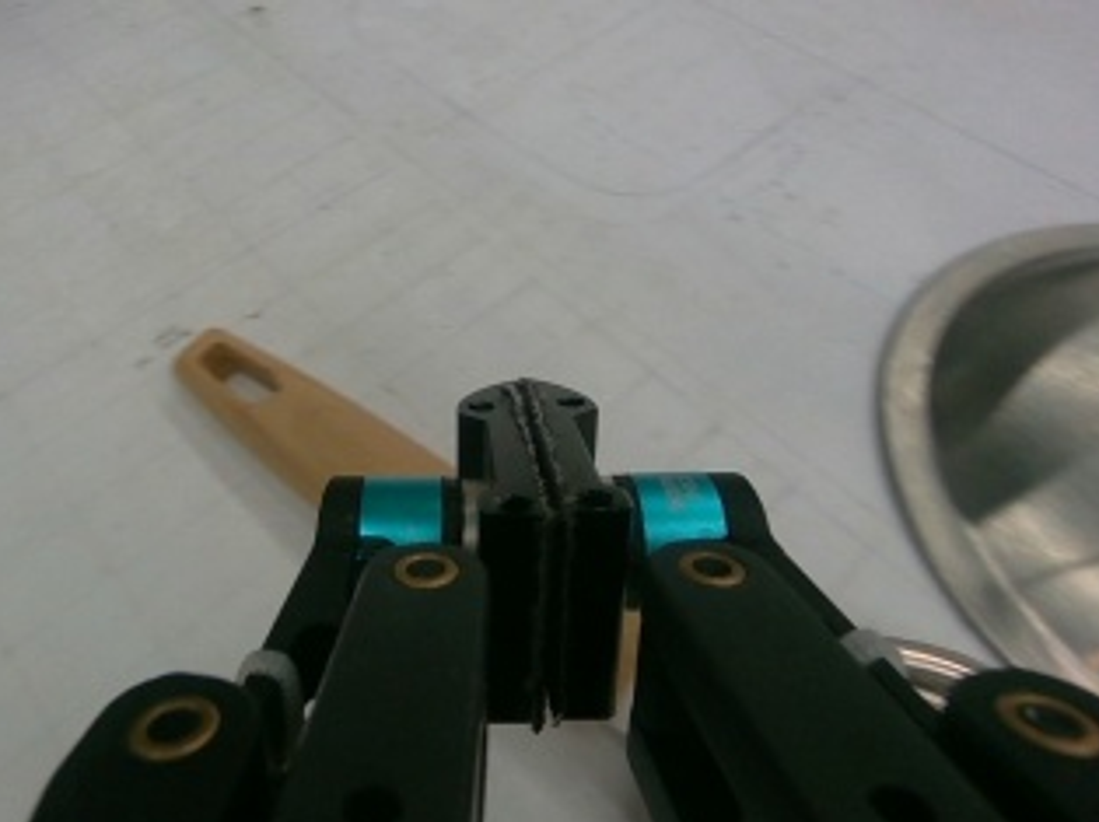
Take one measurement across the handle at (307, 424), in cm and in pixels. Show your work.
True size: about 2.3 cm
Opposite edges: (276, 475), (330, 389)
Apparent size = sqrt((330 - 276)^2 + (475 - 389)^2) = 102 px
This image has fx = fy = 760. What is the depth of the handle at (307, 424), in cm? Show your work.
Depth = focal length * true size / apparent size = 760 * 2.3 / 102 = 17.1 cm
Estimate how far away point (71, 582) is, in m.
0.155
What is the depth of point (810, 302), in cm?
18.6
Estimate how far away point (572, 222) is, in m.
0.205
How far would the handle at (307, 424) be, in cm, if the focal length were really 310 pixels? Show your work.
Depth = focal length * true size / apparent size = 310 * 2.3 / 102 = 7.0 cm
